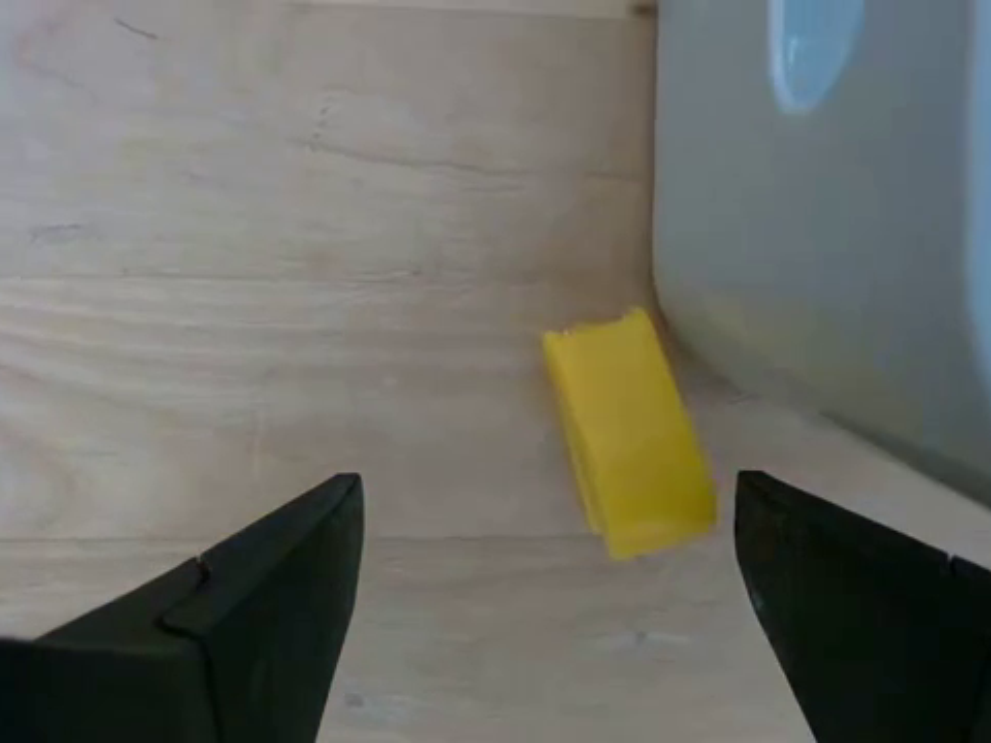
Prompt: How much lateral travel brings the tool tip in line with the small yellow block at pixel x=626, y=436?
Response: 1.3 cm right

